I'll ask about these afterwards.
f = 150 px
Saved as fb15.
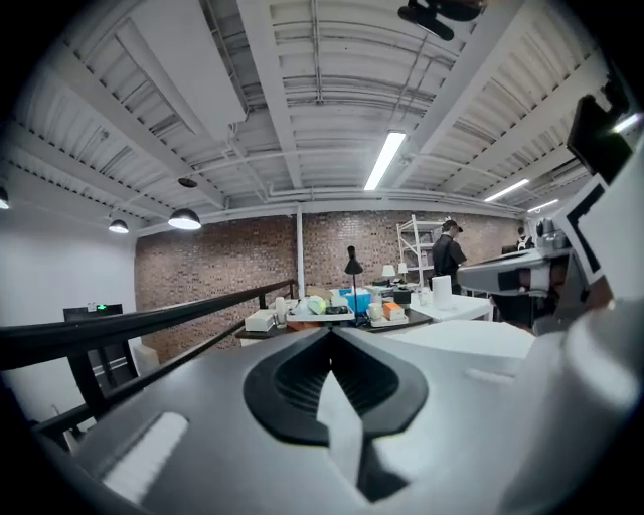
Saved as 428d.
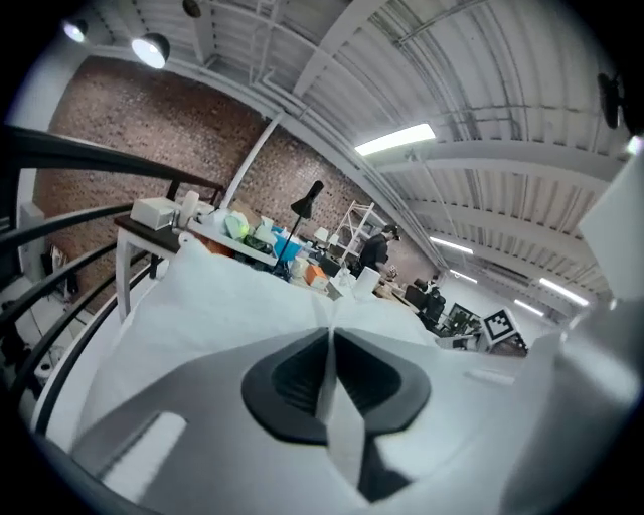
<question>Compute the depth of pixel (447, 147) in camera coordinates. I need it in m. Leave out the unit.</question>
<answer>1.45</answer>
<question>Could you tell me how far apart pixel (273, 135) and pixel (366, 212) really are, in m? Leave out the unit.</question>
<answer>2.22</answer>
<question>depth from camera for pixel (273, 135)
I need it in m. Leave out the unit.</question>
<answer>2.13</answer>
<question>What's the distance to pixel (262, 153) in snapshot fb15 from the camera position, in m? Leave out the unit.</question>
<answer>2.05</answer>
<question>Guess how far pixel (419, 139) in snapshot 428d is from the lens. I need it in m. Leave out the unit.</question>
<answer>1.19</answer>
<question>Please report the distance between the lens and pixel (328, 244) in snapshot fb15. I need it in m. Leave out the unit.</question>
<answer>3.11</answer>
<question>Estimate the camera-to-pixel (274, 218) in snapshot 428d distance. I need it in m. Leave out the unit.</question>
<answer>2.62</answer>
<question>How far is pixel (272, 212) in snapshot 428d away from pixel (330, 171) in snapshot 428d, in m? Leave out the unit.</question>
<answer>1.39</answer>
